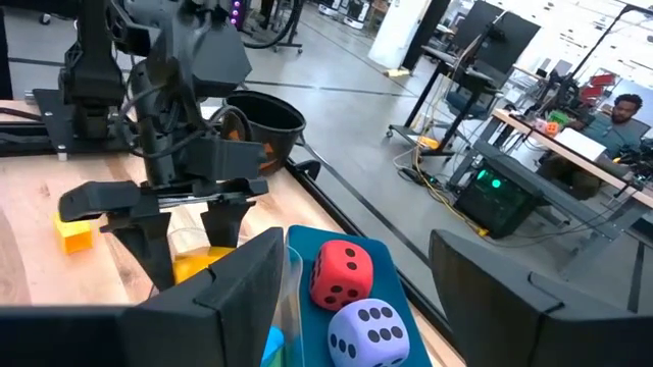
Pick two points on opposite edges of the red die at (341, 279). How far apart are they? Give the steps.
True span ≈ 10.6 cm
Edges: (334, 309), (351, 242)
Span in pixels = √((351 − 334)² + (309 − 242)²) = 69 px
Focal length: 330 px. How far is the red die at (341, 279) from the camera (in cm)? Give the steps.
Distance = focal length × true span ÷ span in pixels = 330 × 10.6 ÷ 69 = 50.7 cm
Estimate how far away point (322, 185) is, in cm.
267.2
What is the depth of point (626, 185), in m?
2.273
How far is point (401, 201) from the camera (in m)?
2.891
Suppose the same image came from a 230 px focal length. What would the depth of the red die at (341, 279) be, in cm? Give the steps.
Distance = focal length × true span ÷ span in pixels = 230 × 10.6 ÷ 69 = 35.3 cm
